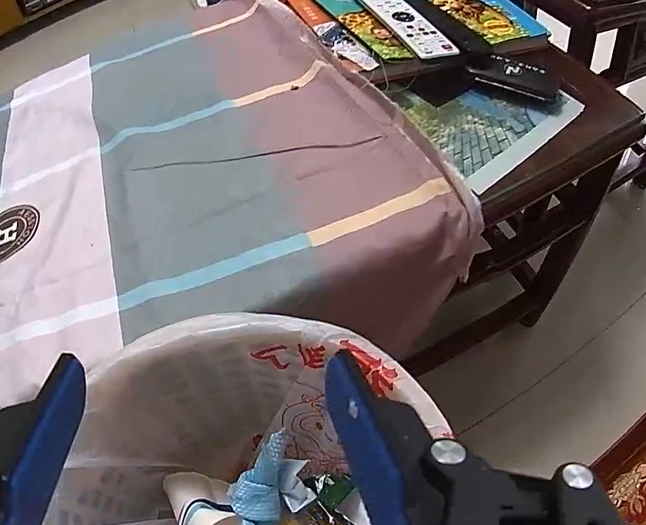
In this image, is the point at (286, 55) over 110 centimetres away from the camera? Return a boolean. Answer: false
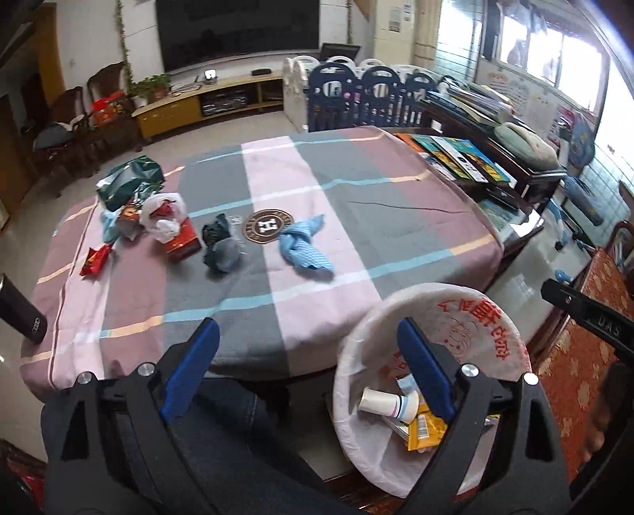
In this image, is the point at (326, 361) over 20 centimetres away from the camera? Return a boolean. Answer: true
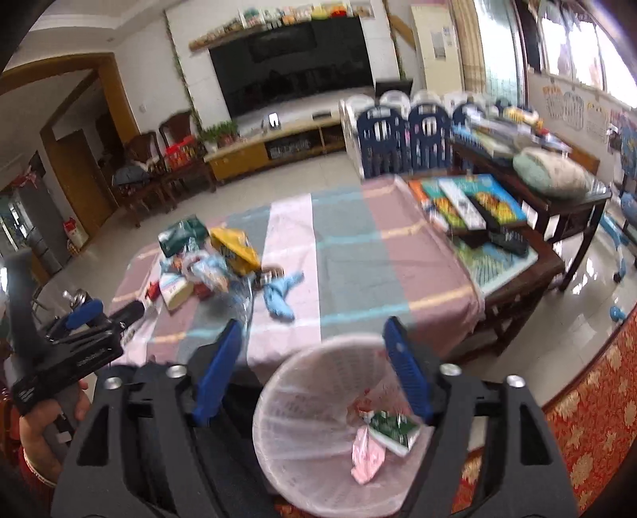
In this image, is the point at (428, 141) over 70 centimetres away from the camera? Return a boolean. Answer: true
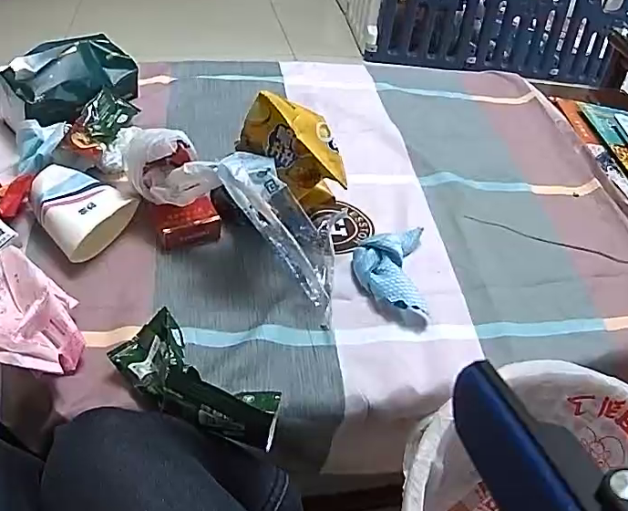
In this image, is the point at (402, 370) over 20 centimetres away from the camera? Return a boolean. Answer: true
